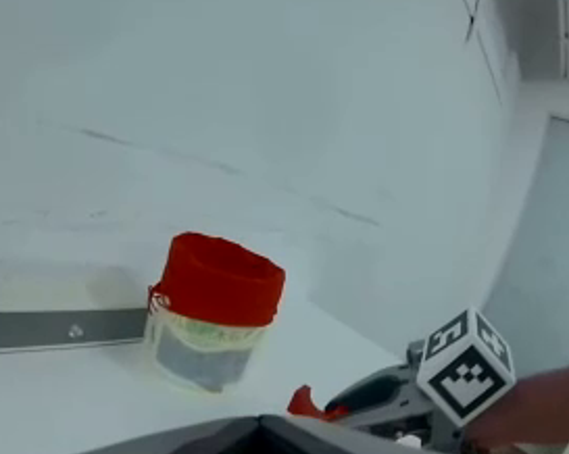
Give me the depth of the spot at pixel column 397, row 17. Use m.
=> 0.899
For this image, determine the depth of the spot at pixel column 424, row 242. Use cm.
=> 151.7
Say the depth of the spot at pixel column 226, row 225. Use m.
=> 0.683
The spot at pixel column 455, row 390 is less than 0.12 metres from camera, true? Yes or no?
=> No
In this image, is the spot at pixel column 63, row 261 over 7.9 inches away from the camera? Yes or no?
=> Yes
